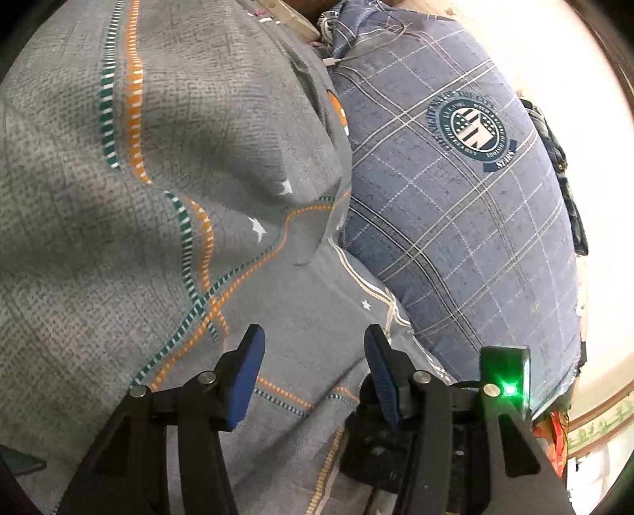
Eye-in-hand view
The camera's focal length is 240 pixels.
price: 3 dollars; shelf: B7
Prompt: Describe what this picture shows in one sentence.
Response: Two dark gripper-like devices reach over grey fabric with stitched-look lines and stars, beside a blue plaid fabric item with a round emblem.

Prompt: Distance of the spot at (443, 106) from the lens? Report lengths in centimeters.
Response: 27.4

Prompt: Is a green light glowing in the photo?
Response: Yes, on the right-hand device.

Prompt: Need depth of the grey bed cover near (119, 238) from the camera. Report lengths in centimeters.
Response: 5.5

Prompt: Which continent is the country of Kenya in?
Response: Africa

Prompt: Less than 90 centimetres from the camera: is that where the spot at (426, 260) is?
Response: Yes

Prompt: In this image, is the spot at (336, 107) over 10 centimetres away from the camera?
Response: Yes

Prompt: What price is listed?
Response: 3 dollars

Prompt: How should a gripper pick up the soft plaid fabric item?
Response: Pinch a fold gently, then lift slowly.

